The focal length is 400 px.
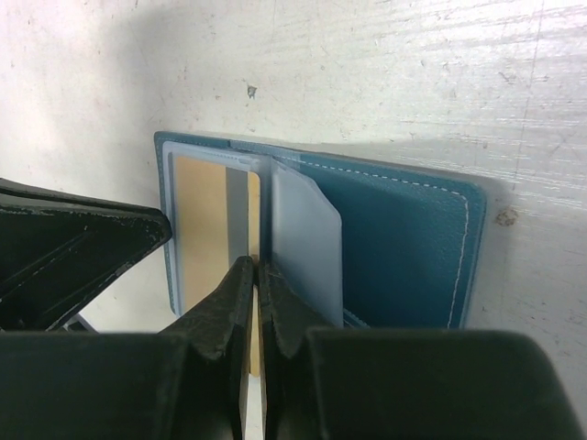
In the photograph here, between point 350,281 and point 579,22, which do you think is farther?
point 350,281

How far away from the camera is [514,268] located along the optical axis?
104 mm

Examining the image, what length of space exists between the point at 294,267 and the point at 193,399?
99mm

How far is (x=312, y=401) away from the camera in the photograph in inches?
1.25

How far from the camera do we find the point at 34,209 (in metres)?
0.15

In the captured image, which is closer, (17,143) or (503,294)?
(503,294)

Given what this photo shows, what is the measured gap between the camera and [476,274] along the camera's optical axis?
11.0cm

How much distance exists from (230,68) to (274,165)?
4.4 cm

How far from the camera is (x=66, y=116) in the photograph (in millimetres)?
275

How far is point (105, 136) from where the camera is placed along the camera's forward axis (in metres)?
0.24

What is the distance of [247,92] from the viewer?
0.489ft

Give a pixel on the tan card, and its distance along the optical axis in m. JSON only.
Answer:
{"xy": [199, 225], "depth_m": 0.172}

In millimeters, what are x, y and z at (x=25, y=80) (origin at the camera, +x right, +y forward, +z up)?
(-225, 315, 118)

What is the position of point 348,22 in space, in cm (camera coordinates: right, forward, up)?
(1.6, 11.5, 5.6)

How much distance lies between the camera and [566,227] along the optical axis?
0.09m

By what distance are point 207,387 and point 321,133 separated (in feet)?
0.33

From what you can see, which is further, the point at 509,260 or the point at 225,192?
the point at 225,192

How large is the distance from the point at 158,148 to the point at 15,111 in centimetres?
26.3
